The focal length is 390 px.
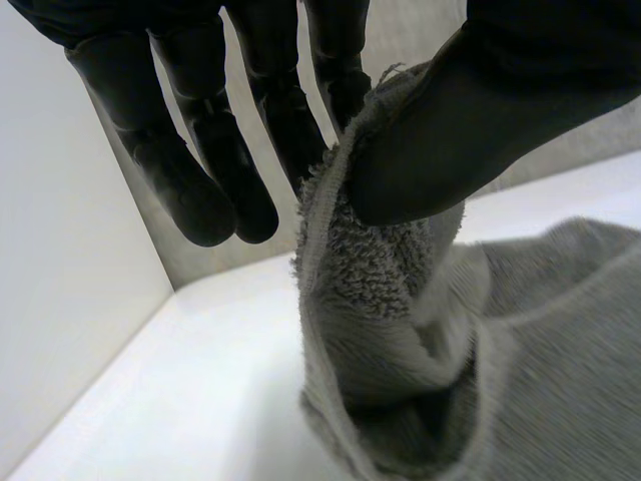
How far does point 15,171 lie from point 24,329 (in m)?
0.165

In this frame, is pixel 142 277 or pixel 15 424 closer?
pixel 15 424

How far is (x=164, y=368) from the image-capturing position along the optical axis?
386 mm

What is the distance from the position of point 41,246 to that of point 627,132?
813 mm

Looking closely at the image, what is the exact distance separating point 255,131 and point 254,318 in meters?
0.314

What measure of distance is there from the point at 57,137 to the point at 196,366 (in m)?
0.343

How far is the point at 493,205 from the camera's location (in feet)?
1.849

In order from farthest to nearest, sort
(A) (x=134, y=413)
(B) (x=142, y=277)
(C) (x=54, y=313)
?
(B) (x=142, y=277)
(C) (x=54, y=313)
(A) (x=134, y=413)

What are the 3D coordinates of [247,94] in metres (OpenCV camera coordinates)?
(-0.112, -0.226, 0.595)

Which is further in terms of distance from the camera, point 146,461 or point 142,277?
point 142,277

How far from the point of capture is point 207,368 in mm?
356

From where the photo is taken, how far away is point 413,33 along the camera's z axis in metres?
0.568

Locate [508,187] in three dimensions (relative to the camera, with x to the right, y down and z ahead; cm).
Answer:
(30.0, -9.0, 62.9)

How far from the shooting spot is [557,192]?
1.750 ft

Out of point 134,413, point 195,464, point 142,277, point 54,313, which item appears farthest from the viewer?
point 142,277

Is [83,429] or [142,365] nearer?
[83,429]

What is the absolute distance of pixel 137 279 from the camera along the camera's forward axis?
569 millimetres

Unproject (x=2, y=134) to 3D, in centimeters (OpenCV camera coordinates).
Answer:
(-33.0, -11.3, 40.3)

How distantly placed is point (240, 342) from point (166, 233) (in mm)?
344

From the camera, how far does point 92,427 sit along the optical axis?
1.075ft

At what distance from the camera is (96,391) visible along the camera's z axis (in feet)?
1.306

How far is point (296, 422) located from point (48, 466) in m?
0.206

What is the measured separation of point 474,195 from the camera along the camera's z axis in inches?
24.84
